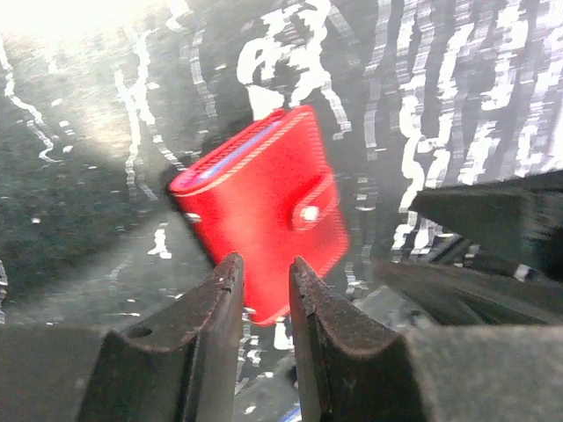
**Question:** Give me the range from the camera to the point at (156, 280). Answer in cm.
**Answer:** Approximately 18.1 cm.

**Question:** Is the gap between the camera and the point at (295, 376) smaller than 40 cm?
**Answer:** Yes

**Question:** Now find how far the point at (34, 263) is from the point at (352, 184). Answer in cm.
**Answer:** It comes to 18.9 cm.

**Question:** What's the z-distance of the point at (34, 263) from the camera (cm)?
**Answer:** Depth: 14.2 cm.

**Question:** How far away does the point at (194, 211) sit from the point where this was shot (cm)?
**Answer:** Depth: 17.0 cm.

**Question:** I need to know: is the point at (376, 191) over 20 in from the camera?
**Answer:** No

